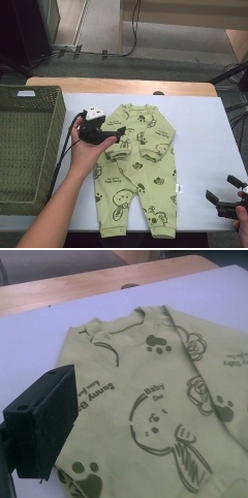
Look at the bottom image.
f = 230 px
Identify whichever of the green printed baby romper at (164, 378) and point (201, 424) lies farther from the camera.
green printed baby romper at (164, 378)
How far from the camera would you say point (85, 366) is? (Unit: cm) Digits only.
21
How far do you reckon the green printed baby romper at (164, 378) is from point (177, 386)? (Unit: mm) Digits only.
15
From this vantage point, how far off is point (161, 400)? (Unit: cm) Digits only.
20
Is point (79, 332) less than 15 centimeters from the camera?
No.
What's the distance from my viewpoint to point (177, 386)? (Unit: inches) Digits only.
9
